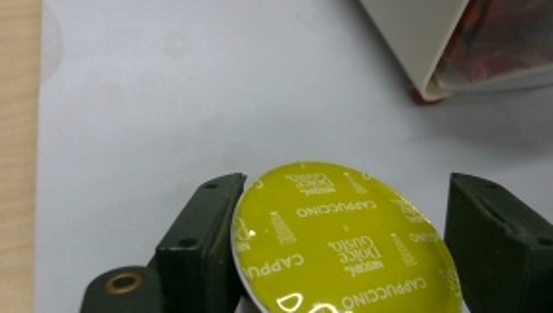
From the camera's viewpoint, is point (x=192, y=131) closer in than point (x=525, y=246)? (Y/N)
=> N.
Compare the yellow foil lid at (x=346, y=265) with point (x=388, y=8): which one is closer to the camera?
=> The yellow foil lid at (x=346, y=265).
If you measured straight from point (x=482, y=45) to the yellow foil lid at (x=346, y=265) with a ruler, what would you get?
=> Approx. 4.4 in.
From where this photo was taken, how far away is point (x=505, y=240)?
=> Approx. 2.8 in.
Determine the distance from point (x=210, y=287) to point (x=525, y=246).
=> Approx. 2.1 in.
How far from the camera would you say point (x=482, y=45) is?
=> Approx. 5.7 in.
